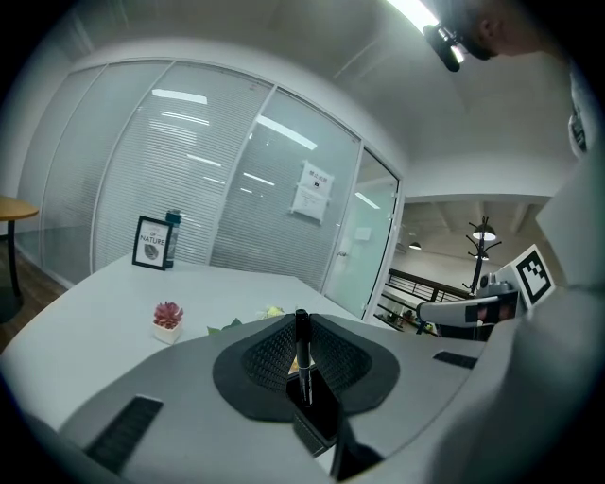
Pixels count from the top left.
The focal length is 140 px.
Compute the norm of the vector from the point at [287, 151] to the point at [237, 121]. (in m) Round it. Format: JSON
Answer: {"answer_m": 0.49}
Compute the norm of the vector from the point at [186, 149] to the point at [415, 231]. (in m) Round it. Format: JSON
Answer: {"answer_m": 6.10}
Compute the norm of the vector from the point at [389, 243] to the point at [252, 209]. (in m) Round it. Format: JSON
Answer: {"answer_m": 1.79}
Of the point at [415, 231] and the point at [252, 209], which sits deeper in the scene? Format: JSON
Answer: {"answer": "point at [415, 231]"}
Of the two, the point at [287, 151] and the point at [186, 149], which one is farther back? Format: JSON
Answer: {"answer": "point at [287, 151]"}
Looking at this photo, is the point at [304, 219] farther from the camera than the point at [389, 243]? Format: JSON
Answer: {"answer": false}
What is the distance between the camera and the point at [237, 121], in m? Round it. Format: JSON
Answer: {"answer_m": 0.88}
